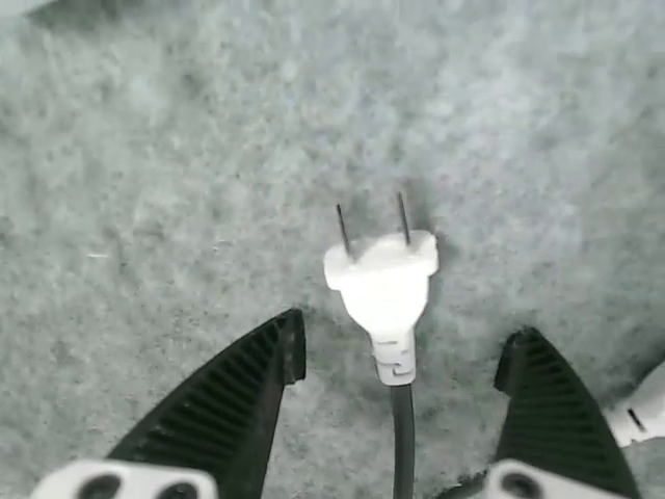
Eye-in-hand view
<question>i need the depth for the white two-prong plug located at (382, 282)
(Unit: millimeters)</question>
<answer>The depth is 124 mm.</answer>
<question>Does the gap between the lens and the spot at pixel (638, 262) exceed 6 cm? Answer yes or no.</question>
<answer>yes</answer>
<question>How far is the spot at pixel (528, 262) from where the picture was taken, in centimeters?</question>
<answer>13.0 cm from the camera.</answer>
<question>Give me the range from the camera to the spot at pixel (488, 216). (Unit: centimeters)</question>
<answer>Maybe 12.4 cm.</answer>
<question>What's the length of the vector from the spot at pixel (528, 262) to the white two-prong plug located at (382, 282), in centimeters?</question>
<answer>Roughly 4.1 cm.</answer>
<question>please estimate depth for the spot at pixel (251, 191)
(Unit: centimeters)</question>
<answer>12.3 cm, roughly.</answer>
